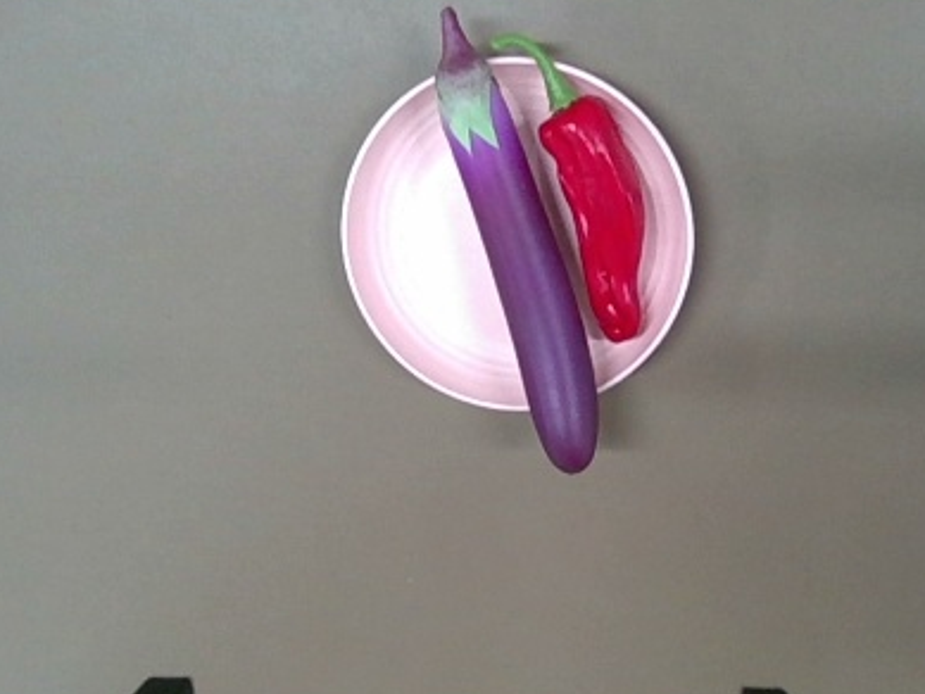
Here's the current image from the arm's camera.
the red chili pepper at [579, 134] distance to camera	47 centimetres
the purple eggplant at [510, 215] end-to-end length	25 centimetres
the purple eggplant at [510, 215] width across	4 centimetres
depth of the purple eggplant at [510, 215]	47 centimetres
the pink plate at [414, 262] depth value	54 centimetres
